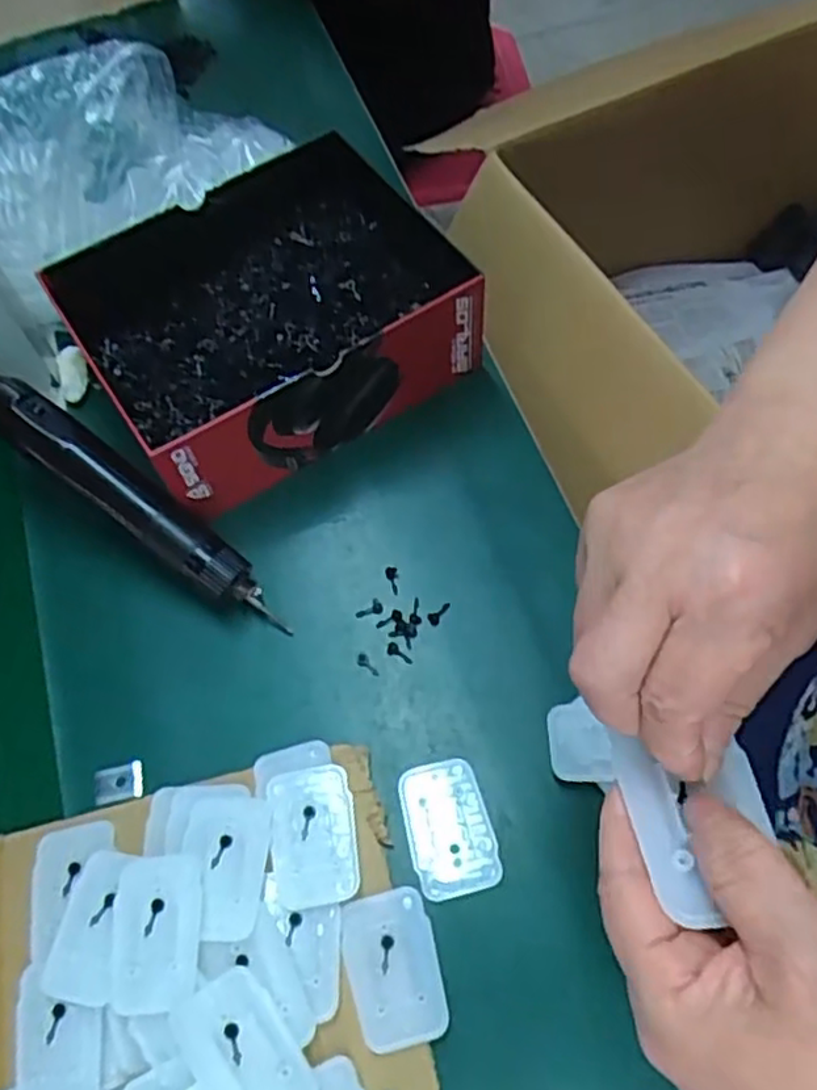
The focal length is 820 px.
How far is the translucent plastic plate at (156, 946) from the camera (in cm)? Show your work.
Edge pixels: (160, 856), (153, 1015)
Actual span ≈ 7.9 cm
Span in the image = √((160 − 153)² + (1015 − 856)²) = 159 px
Distance from the camera = focal length × actual span / span in the image = 820 × 7.9 / 159 = 40.7 cm
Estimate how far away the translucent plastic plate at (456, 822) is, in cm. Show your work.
Edge pixels: (432, 763), (466, 897)
Actual span ≈ 7.6 cm
Span in the image = √((466 − 432)² + (897 − 763)²) = 138 px
Distance from the camera = focal length × actual span / span in the image = 820 × 7.6 / 138 = 45.2 cm
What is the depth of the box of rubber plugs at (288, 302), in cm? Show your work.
Edge pixels: (117, 411), (436, 230)
Actual span ≈ 25.9 cm
Span in the image = √((436 − 117)² + (411 − 230)²) = 367 px
Distance from the camera = focal length × actual span / span in the image = 820 × 25.9 / 367 = 57.9 cm
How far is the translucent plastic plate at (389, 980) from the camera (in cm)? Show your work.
Edge pixels: (375, 894), (416, 1046)
Actual span ≈ 8.0 cm
Span in the image = √((416 − 375)² + (1046 − 894)²) = 157 px
Distance from the camera = focal length × actual span / span in the image = 820 × 8.0 / 157 = 41.8 cm
